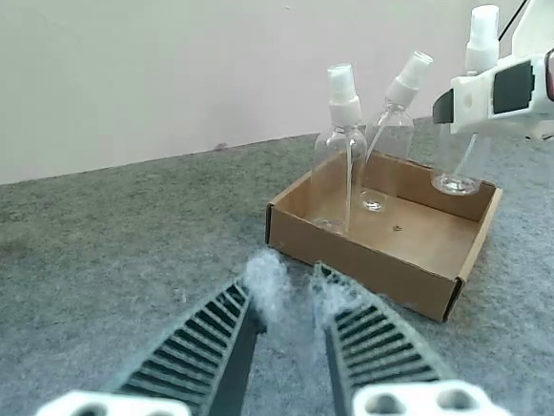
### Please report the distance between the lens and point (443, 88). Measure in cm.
That's 64.7 cm.

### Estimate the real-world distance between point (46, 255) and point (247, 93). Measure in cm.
They're about 27.4 cm apart.

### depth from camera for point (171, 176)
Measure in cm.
It's roughly 44.7 cm from the lens.

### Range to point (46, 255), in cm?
33.4 cm or so.

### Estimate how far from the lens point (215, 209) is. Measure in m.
0.402 m from the camera.

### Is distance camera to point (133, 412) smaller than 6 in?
Yes

